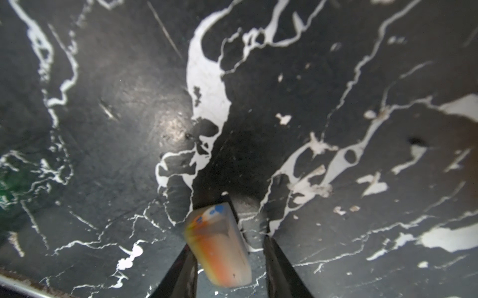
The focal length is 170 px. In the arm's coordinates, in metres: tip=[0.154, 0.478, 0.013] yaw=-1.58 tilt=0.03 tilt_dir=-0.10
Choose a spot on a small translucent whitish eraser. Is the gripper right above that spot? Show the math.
Small translucent whitish eraser: pixel (213, 237)
Spot straight below the gripper: (233, 246)
Error right in the picture ≈ -0.009 m
Error up in the picture ≈ 0.023 m
Picture right, in the arm's axes = (cos(yaw), sin(yaw)) = (cos(-1.58), sin(-1.58)) = (-0.009, -1.000)
Picture up, in the arm's axes = (-sin(yaw), cos(yaw)) = (1.000, -0.009)
Move = error right × picture right + error up × picture up = -0.009 × (-0.009, -1.000) + 0.023 × (1.000, -0.009) = (0.023, 0.009) m
New position = tip + move = (0.154, 0.478) + (0.023, 0.009) = (0.177, 0.487) m
Distance to move = √(0.023² + 0.009²) = 0.025 m
Lined up (within 0.02 m)? 0.025 ≥ 0.02, so no
